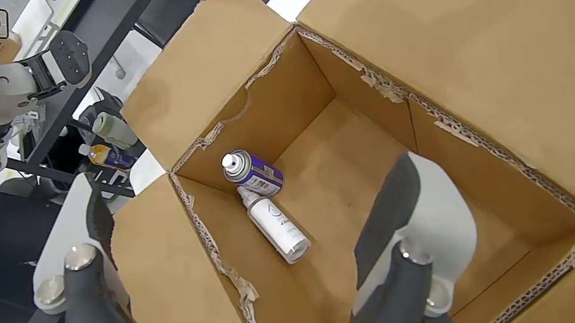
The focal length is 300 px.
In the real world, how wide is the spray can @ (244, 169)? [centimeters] about 4.1 centimeters
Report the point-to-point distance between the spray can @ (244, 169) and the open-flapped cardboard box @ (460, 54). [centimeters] about 24.9 centimeters
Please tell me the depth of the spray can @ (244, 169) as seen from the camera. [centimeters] about 37.2 centimeters
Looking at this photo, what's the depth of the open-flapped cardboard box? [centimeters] about 21.8 centimeters
